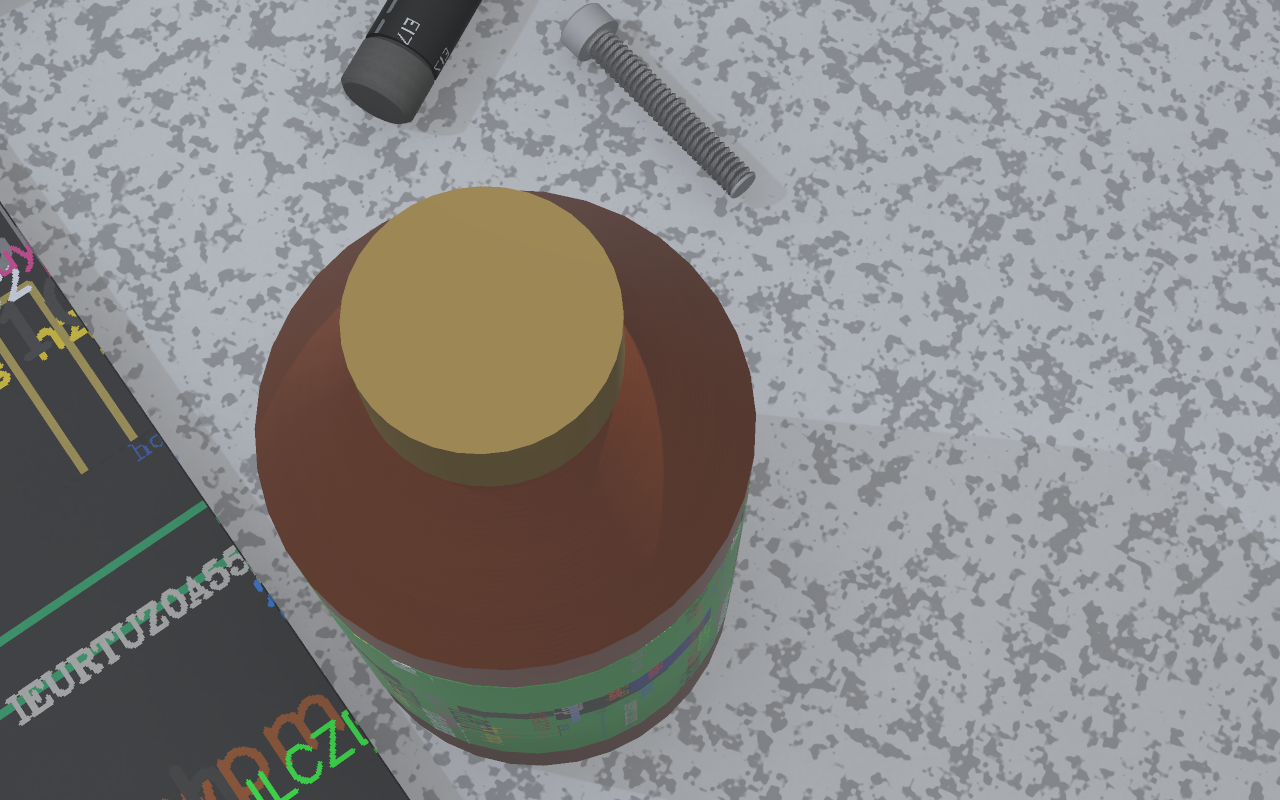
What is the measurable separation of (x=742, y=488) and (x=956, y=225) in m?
0.119

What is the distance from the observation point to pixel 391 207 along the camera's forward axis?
359 mm

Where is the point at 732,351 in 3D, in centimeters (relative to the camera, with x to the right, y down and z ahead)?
(1.1, -0.6, 25.7)

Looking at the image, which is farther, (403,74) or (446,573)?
(403,74)

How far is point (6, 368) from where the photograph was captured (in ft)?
1.109

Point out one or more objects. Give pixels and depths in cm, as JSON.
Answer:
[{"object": "bottle", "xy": [514, 467], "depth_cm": 22.3}]

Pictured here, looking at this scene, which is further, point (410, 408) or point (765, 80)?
point (765, 80)

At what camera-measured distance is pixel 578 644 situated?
0.810ft

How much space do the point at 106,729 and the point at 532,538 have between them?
0.115 metres

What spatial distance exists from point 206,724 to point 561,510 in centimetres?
11.0

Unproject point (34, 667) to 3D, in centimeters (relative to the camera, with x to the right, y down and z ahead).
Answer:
(-9.4, 4.1, 32.4)

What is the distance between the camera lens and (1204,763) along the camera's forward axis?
330mm

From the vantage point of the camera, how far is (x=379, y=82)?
0.351 metres

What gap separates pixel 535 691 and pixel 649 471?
0.039 meters

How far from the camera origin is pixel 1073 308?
1.157 ft

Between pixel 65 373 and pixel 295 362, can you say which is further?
pixel 65 373

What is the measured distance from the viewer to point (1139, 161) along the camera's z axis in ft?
1.184

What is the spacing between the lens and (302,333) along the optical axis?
25.4 cm
